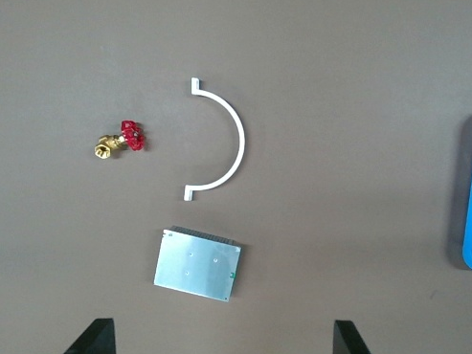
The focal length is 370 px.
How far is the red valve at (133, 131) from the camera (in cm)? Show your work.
Actual span ≈ 4.7 cm
Opposite edges: (133, 121), (133, 149)
Span in pixels = 149 - 121 = 28 px
Depth = focal length × actual span / span in pixels = 370 × 4.7 / 28 = 62.1 cm
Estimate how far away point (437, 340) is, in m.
0.654
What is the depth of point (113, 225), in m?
0.647
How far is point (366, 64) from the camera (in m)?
0.591
